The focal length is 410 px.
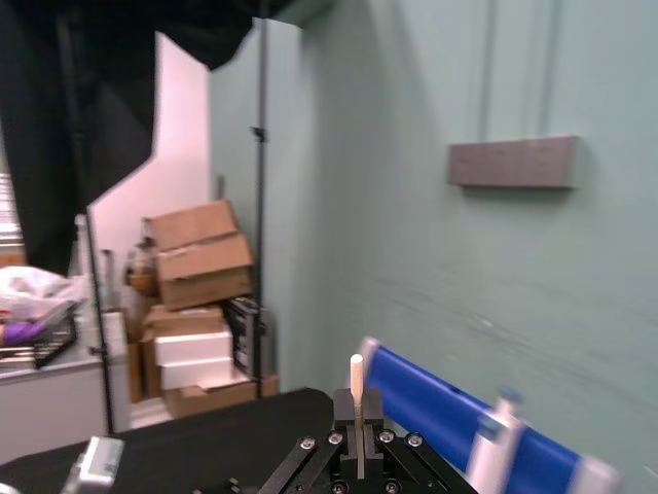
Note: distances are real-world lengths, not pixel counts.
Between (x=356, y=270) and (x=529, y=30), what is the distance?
2.488ft

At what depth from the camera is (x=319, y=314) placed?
148.8 centimetres

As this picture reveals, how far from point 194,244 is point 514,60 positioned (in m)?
1.45

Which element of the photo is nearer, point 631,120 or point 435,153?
point 631,120

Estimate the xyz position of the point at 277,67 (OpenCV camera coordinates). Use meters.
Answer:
(-0.228, -0.760, 1.646)

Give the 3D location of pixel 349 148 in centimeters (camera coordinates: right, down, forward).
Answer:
(5.0, -32.5, 125.4)

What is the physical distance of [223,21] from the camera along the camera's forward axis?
1102 millimetres

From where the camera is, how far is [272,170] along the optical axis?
175.3 cm

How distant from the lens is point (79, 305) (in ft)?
4.04

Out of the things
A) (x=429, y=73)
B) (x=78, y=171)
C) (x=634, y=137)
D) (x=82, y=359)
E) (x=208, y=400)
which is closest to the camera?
(x=634, y=137)

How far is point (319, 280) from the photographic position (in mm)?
1470

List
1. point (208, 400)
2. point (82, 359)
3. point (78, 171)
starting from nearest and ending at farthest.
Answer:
point (78, 171) < point (82, 359) < point (208, 400)

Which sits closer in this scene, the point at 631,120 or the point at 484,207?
the point at 631,120

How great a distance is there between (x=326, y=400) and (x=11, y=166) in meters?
0.89

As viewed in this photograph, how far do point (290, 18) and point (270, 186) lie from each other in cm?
66.9

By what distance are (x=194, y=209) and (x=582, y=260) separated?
1538 mm

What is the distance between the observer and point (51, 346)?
1168 mm

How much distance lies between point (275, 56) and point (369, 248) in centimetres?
98.4

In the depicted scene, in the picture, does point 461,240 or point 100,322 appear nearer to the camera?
point 461,240

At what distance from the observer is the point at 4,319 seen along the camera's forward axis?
122.5 centimetres

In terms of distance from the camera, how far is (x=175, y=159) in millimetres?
2530

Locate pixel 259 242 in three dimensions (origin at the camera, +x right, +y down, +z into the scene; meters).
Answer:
(-0.217, -0.033, 1.202)

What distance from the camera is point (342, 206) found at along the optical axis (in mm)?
1304
